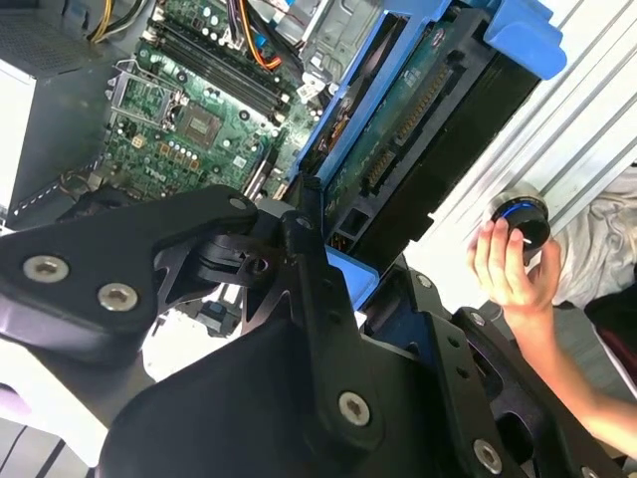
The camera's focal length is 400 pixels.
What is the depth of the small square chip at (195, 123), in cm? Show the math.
Real span ~ 4.2 cm
Edge pixels: (182, 115), (215, 136)
Apparent span = sqrt((215 - 182)**2 + (136 - 115)**2) = 39 px
Depth = focal length * real span / apparent span = 400 * 4.2 / 39 = 43.1 cm
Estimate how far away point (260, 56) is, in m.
0.37
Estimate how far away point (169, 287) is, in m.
0.10
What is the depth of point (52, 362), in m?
0.06
